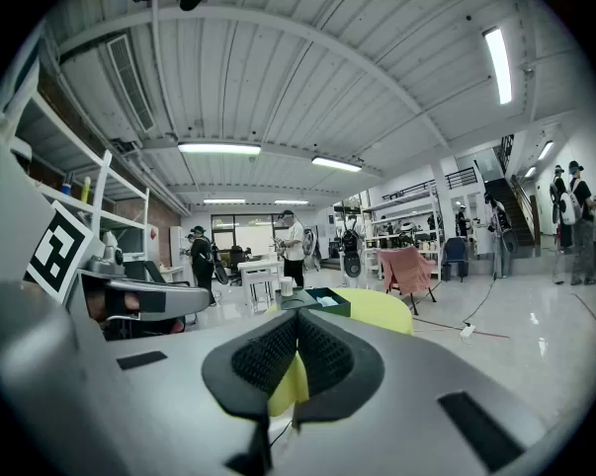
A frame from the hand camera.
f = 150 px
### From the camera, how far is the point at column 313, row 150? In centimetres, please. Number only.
293

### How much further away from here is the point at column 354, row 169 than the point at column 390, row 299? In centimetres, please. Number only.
246

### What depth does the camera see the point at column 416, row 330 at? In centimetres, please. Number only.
121

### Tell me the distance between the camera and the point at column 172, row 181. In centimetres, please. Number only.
315

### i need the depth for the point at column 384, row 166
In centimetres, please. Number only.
366

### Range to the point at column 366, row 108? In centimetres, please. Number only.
176

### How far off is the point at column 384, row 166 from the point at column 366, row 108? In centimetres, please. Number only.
236

